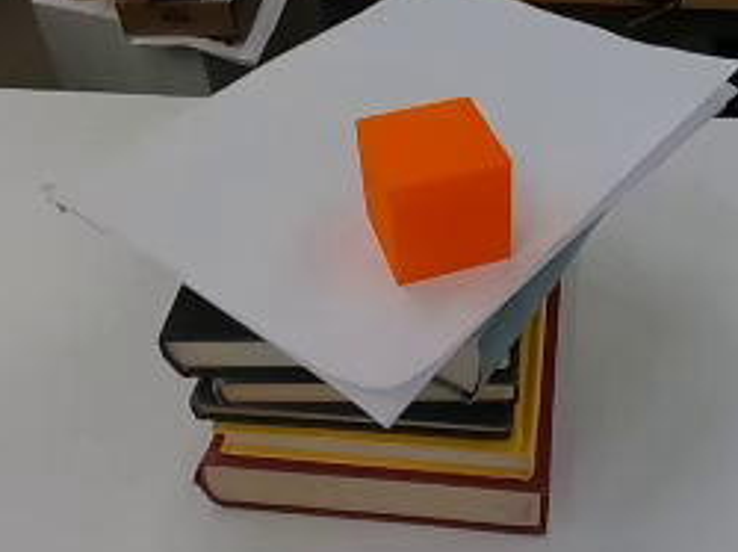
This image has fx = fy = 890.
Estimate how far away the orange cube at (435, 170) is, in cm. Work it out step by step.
True size: about 6.9 cm
Endpoints: (421, 104), (457, 268)
Size in the image = sqrt((457 - 421)^2 + (268 - 104)^2) = 168 px
Distance = focal length * true size / size in the image = 890 * 6.9 / 168 = 36.6 cm
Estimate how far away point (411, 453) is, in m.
0.438
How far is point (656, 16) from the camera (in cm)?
120.5
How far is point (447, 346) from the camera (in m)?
0.335
